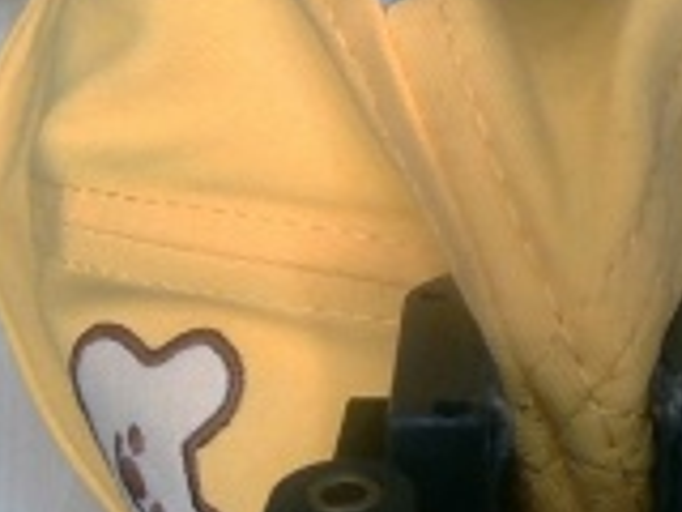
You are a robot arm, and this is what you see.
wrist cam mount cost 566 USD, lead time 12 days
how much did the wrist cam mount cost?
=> 566 USD
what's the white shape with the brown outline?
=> A design on the fabric, possibly a cartoon bone
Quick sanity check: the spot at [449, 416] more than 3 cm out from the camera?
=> Yes.
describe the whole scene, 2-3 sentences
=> Yellow fabric with visible stitched seams fills most of the view, and it's bunched into folds on the right. A white design with a brown outline sits at the lower left. Black gripper parts are at the bottom, right by the gathered cloth, and a bit of greyish background shows at the left edge.
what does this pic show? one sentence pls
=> A close-up of a stitched yellow fabric item with a white, brown-outlined design on it, with dark gripper parts in front.
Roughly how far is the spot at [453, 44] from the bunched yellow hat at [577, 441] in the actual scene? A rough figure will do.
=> The distance is about 4 cm.
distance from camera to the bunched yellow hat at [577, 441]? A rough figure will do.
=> About 8 cm from the camera.
